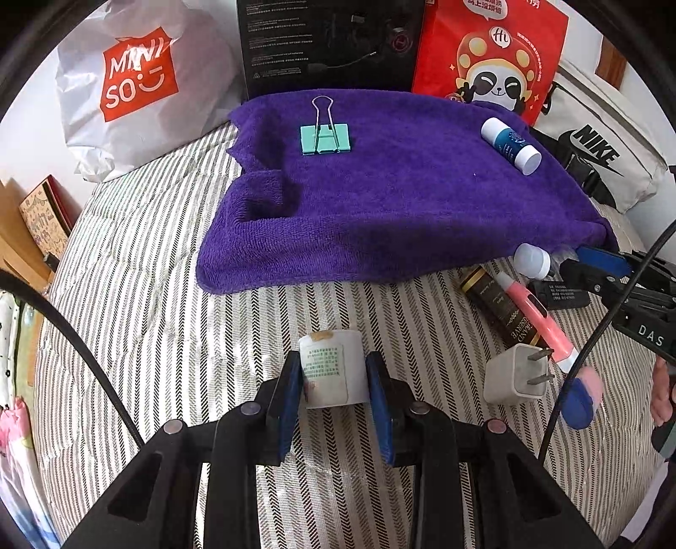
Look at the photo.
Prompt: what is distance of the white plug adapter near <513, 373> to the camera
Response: Approximately 0.097 meters

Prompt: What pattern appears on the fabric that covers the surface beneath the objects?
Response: The fabric has a pattern of dark stripes on a pale background.

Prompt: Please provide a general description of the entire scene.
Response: A black two-jawed gripper holds a small white cylindrical object above a striped fabric surface. A folded purple towel lies beyond it with a binder clip and a blue-and-white tube on top, while a pink pen, a white plug adapter and other small items are gathered to the right. Several bags and a black box stand along the back.

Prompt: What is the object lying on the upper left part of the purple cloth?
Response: A mint-green binder clip

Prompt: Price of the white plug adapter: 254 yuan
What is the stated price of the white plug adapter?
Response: 254 yuan

